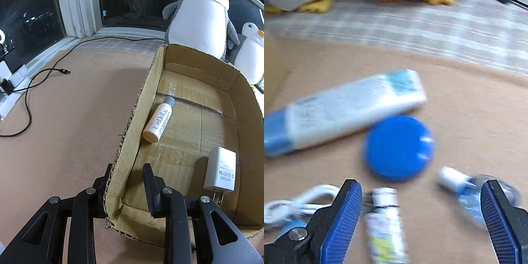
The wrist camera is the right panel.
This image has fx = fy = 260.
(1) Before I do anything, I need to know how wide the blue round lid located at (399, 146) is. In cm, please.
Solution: 5.3 centimetres
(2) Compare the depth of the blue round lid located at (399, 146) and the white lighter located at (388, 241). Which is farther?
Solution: the blue round lid
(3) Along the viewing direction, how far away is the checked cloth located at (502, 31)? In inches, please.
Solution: 9.8 inches
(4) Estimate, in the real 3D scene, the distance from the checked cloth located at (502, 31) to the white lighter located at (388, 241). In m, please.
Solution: 0.225 metres
